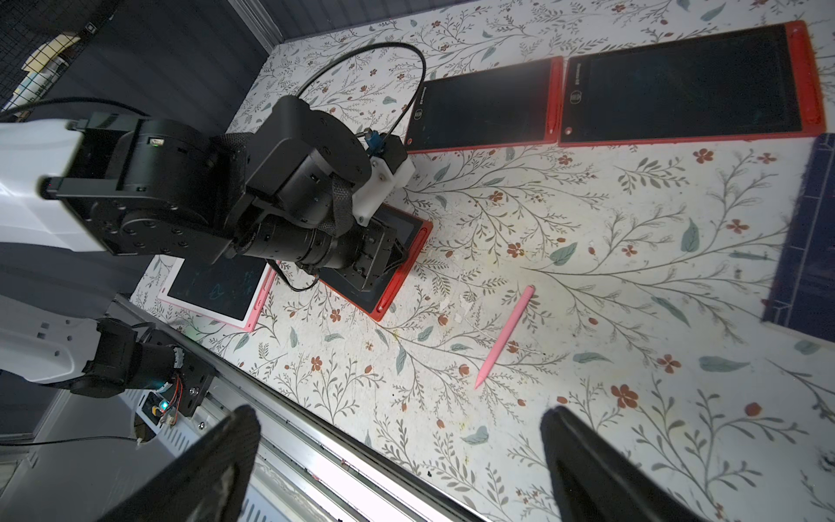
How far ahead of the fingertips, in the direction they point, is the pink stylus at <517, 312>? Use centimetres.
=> 19.8
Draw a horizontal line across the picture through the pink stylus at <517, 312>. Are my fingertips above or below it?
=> below
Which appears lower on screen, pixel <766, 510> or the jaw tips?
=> pixel <766, 510>
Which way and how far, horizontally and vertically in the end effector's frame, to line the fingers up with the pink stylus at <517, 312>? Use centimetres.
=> 12.1 right, then 10.6 down
